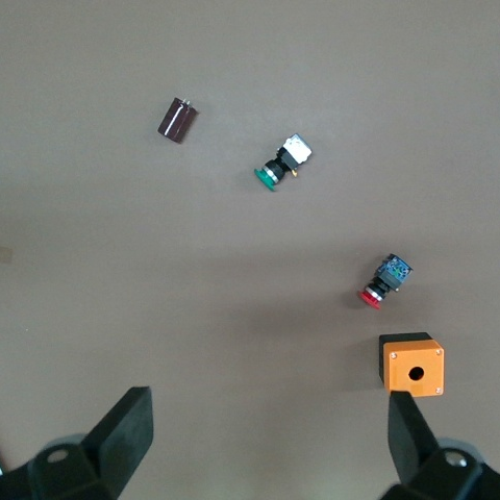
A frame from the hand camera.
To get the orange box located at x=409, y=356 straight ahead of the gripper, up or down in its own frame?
down
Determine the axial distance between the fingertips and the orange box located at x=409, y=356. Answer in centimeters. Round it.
38 centimeters
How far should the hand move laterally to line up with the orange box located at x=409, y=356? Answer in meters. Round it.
0.17 meters to the right
